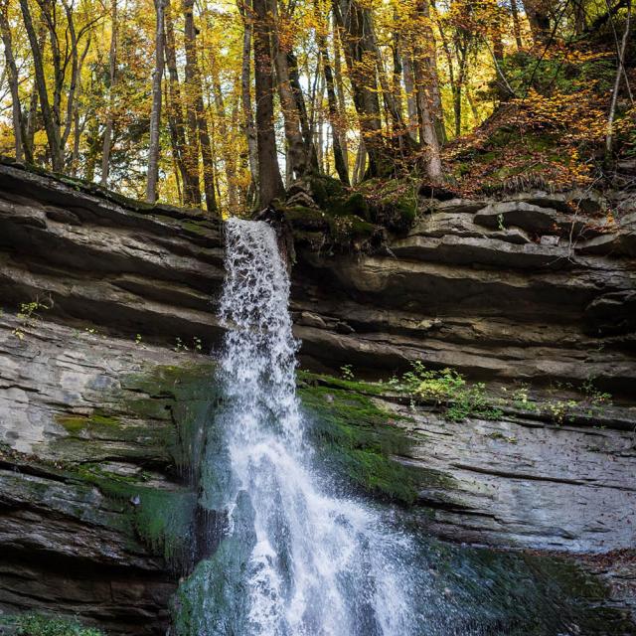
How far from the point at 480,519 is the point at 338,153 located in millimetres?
9414

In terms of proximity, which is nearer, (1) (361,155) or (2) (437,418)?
(2) (437,418)

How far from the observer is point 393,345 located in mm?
11492

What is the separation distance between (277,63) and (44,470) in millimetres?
10432

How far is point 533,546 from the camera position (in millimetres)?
8000

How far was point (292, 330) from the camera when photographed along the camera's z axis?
36.7 feet

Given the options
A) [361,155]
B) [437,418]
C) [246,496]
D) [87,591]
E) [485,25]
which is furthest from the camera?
[361,155]

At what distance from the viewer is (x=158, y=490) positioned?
7.73 metres

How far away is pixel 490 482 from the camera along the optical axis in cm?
873

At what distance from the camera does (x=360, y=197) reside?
454 inches

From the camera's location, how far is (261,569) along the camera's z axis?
23.3 feet

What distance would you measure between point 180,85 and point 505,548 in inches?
558

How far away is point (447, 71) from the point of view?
1967cm

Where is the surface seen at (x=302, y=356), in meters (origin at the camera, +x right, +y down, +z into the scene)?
(-0.30, 0.75, 11.28)

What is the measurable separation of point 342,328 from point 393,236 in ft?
6.91

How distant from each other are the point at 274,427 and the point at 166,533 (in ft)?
8.82

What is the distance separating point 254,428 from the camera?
932cm

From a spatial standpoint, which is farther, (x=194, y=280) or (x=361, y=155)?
(x=361, y=155)

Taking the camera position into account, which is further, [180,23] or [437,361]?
[180,23]

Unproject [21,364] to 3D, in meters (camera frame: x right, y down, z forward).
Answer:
(-4.48, 0.70, 8.74)

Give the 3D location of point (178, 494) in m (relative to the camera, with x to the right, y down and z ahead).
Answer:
(-1.87, 2.37, 7.76)

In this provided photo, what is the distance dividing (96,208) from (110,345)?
2.56m

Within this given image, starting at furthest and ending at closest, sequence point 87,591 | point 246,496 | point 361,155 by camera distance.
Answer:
1. point 361,155
2. point 246,496
3. point 87,591
